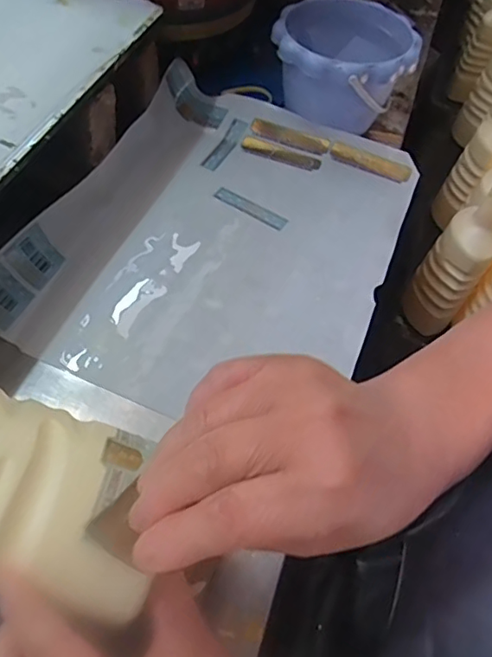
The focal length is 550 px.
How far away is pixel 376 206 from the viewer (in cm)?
58.4

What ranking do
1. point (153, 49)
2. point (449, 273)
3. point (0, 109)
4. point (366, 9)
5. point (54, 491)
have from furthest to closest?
point (449, 273), point (366, 9), point (153, 49), point (0, 109), point (54, 491)

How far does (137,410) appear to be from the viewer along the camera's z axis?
1.442ft

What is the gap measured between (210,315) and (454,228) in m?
0.368

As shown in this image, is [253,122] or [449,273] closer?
[253,122]

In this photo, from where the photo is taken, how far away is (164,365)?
460 mm

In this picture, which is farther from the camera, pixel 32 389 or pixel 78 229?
pixel 78 229

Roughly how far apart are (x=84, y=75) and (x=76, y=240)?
0.146 metres

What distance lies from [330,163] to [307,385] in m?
0.447

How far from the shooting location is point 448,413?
272mm

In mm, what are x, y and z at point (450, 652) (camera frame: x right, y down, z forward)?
(87, 137, 246)

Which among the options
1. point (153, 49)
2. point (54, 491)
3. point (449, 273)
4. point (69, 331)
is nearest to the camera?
point (54, 491)

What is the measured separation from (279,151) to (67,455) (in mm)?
453

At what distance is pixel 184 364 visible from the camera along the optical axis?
0.459m

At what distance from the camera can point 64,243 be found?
50.9 centimetres

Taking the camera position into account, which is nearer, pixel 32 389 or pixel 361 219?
pixel 32 389

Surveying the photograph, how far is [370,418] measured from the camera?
0.231 metres

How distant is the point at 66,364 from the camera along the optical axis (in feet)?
1.508

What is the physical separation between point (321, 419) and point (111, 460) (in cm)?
12.5

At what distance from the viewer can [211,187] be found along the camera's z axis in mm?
583

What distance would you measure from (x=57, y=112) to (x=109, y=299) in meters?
0.164

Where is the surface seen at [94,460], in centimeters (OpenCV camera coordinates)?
(-7.5, 6.5, 27.7)

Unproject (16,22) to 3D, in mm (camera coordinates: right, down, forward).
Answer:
(-215, -287, 498)
